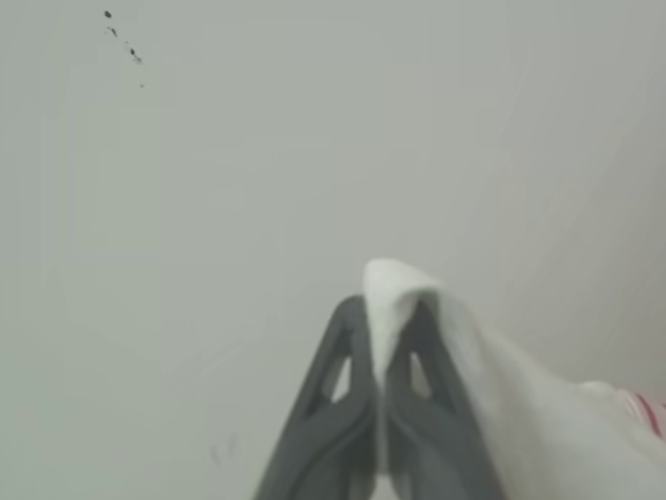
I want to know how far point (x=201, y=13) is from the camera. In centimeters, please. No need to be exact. 41 cm.
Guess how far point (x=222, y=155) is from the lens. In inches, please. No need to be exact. 17 in.
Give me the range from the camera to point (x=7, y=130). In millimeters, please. 414 mm.
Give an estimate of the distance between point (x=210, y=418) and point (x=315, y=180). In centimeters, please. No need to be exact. 18 cm.
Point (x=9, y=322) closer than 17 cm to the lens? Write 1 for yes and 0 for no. 0
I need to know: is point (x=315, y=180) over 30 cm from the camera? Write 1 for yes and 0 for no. 1
